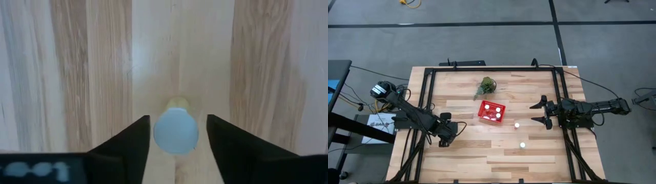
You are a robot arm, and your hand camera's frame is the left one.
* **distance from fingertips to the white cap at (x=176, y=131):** 1.2 cm.
